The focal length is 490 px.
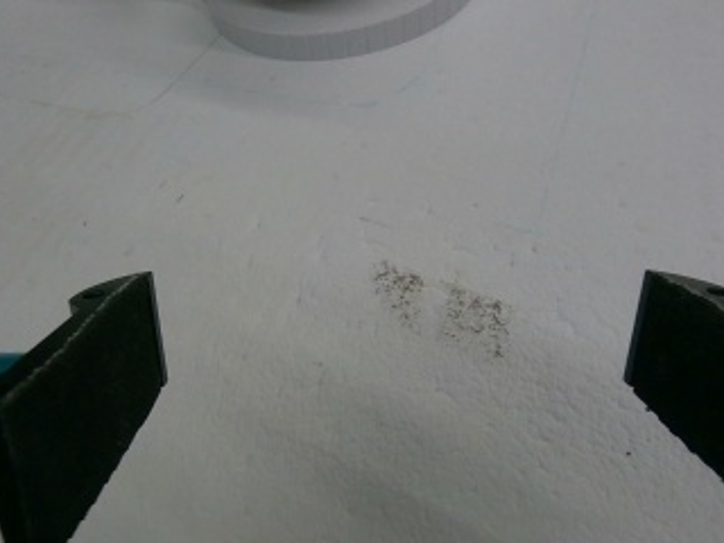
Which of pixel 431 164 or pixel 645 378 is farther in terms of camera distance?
pixel 431 164

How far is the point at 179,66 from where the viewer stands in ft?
0.90

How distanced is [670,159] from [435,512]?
0.530 feet

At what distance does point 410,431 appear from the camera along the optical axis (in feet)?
0.49

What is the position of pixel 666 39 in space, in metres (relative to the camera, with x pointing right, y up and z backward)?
(0.145, 0.111, -0.239)

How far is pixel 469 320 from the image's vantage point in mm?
167

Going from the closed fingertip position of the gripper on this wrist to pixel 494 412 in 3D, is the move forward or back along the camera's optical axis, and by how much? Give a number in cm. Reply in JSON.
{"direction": "forward", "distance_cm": 3.7}

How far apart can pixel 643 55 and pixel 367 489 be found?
229 mm

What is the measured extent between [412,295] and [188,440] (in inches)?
3.49

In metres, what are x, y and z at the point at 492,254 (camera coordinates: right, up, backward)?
(0.047, 0.006, -0.181)

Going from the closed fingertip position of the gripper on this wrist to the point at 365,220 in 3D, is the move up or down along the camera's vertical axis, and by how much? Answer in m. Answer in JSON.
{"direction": "up", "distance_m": 0.029}

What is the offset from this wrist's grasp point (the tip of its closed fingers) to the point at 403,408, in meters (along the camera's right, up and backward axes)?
(0.009, -0.034, -0.040)

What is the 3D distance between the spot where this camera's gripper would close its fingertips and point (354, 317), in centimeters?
6.1

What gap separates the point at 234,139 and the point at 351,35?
83mm

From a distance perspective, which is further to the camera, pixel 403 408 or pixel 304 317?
pixel 304 317

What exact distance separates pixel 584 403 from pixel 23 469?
0.14 metres

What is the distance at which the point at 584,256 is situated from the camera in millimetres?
177

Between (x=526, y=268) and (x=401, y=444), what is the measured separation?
76mm

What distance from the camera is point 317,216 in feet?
0.66

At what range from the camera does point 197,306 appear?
182 mm

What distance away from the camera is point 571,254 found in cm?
17.8

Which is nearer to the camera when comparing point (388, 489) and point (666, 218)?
point (388, 489)

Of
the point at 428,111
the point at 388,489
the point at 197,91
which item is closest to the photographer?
the point at 388,489

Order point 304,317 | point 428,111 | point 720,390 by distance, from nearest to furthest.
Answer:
point 720,390
point 304,317
point 428,111

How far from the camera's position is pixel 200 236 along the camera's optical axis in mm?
201

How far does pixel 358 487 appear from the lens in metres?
0.14

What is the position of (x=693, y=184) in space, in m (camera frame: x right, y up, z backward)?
(0.124, 0.033, -0.189)
